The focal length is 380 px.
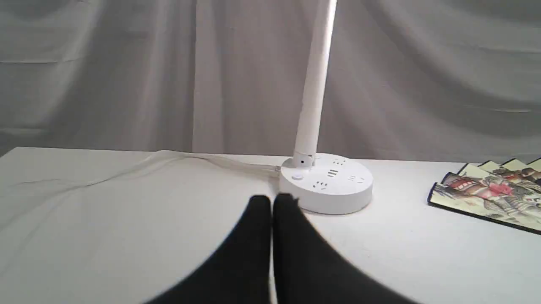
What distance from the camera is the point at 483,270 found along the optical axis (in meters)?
0.448

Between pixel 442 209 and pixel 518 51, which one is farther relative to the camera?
pixel 518 51

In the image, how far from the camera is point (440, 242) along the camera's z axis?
1.622ft

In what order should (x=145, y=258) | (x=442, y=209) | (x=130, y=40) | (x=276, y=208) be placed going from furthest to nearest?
(x=130, y=40) → (x=442, y=209) → (x=145, y=258) → (x=276, y=208)

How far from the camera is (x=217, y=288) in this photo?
6.6 cm

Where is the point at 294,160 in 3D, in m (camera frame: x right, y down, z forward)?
(0.046, 0.049, 0.606)

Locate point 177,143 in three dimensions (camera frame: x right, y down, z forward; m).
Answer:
(-0.349, 0.055, 1.493)

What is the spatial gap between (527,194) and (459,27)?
1.026 metres

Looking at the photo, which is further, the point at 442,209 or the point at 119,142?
the point at 119,142

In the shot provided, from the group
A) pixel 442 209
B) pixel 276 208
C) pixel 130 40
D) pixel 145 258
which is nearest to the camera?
pixel 276 208

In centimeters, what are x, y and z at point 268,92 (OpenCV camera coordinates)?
(0.7, -14.1, 143.8)

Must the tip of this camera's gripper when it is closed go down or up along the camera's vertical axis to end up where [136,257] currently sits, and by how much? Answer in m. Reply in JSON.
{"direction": "down", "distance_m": 0.118}

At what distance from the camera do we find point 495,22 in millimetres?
1456

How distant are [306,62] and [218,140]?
45.1 cm

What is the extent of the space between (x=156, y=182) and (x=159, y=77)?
0.901 meters

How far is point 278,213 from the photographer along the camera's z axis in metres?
0.102

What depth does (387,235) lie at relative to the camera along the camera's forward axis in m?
0.501

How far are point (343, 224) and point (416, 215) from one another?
0.115 meters

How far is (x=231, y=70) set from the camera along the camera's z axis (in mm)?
1421

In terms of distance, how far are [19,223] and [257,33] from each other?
1.048 m

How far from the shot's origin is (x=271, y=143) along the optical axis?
1.487 m

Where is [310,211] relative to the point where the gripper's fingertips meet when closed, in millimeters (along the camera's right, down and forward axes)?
(62, 88, 425)

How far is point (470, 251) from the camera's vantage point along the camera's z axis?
0.480 m

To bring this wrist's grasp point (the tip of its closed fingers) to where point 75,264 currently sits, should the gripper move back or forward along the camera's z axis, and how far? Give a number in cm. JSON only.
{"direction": "forward", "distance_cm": 30.4}

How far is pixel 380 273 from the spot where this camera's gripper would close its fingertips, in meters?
0.363

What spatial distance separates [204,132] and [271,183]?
90.3cm

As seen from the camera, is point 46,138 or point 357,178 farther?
point 46,138
